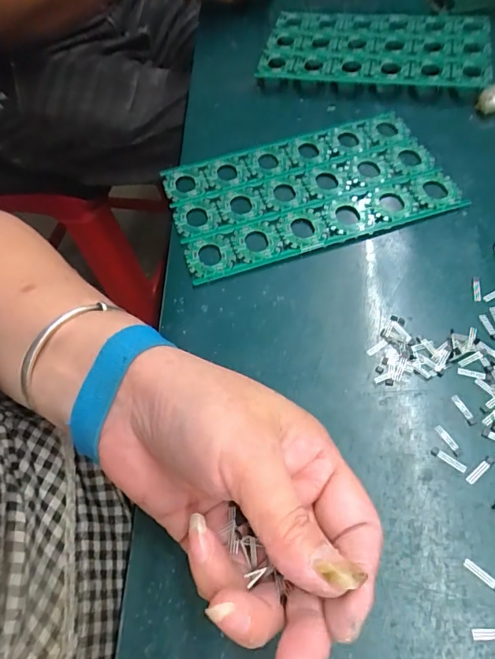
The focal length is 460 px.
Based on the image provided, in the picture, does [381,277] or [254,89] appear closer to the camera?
[381,277]

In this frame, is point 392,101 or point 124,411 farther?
point 392,101

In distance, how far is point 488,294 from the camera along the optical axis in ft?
0.946

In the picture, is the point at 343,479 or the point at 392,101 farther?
the point at 392,101

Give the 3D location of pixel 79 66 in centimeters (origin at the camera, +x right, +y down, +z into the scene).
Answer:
(-23.5, -36.8, 64.5)

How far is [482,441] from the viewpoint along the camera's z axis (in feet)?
0.783

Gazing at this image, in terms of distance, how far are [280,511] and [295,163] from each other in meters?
0.296

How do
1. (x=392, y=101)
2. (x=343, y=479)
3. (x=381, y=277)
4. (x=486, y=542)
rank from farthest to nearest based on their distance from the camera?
(x=392, y=101), (x=381, y=277), (x=486, y=542), (x=343, y=479)

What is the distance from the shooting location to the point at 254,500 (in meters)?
0.160

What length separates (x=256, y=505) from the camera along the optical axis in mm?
160

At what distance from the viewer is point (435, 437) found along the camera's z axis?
0.795 ft

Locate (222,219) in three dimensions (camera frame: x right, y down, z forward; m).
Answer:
(-0.018, -0.082, 0.342)

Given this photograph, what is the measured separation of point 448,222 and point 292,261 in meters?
0.118

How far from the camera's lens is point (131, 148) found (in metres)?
0.644

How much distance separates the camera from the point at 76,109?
0.643 m

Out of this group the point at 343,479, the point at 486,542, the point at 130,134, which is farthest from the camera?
the point at 130,134

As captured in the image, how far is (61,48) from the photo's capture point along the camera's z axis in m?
0.674

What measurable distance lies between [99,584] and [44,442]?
9.0 centimetres

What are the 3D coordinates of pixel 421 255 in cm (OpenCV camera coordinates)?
(11.9, -5.1, 31.4)

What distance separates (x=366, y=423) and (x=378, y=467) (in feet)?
0.079

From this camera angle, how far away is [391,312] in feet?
0.943

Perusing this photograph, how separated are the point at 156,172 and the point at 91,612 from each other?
596mm

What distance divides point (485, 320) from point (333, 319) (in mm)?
92
